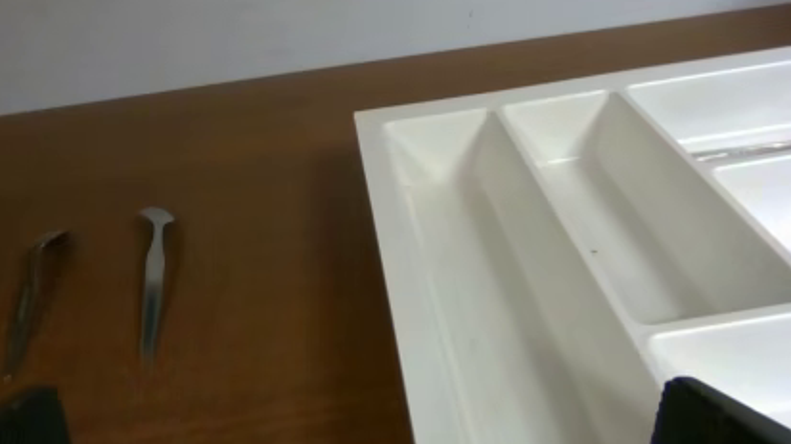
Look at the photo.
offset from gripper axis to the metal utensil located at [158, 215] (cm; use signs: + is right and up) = [-14, -13]
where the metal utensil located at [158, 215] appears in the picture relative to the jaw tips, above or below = above
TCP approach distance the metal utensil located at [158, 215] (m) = 0.31
